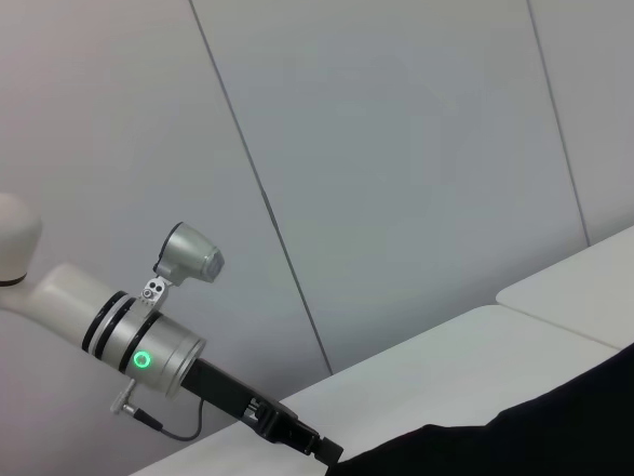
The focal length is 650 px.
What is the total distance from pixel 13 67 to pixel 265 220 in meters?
0.309

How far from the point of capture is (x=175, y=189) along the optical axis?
74.8cm

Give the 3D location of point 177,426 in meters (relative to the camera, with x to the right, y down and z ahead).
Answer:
(-0.167, 0.226, 0.791)

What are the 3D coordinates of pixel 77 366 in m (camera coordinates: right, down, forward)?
(-0.272, 0.146, 0.752)

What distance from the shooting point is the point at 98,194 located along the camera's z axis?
72.9 centimetres

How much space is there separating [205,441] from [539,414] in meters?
0.364

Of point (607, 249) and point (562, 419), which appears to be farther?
point (607, 249)

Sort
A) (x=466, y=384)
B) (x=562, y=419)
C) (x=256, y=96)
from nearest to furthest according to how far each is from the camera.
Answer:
(x=562, y=419), (x=466, y=384), (x=256, y=96)

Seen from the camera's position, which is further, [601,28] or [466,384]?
[601,28]

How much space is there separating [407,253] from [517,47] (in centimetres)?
28.6

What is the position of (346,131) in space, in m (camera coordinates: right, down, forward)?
(0.035, -0.127, 0.780)

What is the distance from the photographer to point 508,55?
80.6cm

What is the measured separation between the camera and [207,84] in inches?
28.80

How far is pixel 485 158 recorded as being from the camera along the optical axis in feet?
2.721

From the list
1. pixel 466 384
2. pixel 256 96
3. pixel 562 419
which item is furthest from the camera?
pixel 256 96

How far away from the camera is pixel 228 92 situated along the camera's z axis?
2.427 ft

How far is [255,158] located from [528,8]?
37.9 centimetres

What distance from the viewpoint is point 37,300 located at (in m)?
0.500

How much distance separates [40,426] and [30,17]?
1.463ft

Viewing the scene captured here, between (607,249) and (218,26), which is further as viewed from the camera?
(607,249)

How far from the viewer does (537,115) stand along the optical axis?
83.2cm

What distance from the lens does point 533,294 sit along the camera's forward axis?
77.9cm

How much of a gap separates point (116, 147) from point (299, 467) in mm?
389
